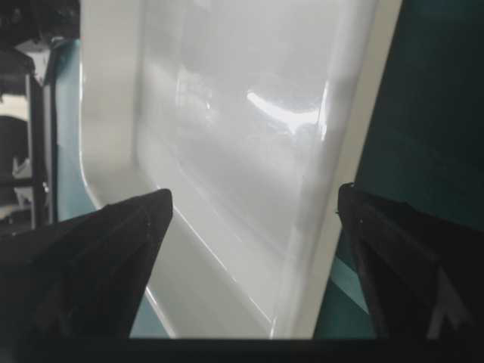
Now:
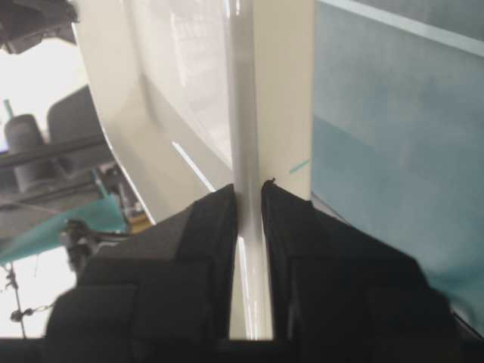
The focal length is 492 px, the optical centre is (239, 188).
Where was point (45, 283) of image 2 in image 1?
out of view
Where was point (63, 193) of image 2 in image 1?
out of view
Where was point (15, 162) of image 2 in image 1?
out of view
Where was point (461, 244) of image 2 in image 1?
out of view
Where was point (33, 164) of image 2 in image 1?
out of view
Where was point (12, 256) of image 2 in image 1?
out of view
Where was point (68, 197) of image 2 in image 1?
out of view
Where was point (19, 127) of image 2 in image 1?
out of view
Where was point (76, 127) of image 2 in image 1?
out of view
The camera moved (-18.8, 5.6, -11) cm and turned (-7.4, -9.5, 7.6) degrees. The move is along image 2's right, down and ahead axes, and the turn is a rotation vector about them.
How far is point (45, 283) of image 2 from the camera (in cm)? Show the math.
Same point in image 1: out of view, so can't triangulate
Estimated depth ≈ 372.7 cm
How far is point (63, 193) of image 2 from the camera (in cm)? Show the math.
Same point in image 1: out of view, so can't triangulate
Estimated depth ≈ 344.6 cm
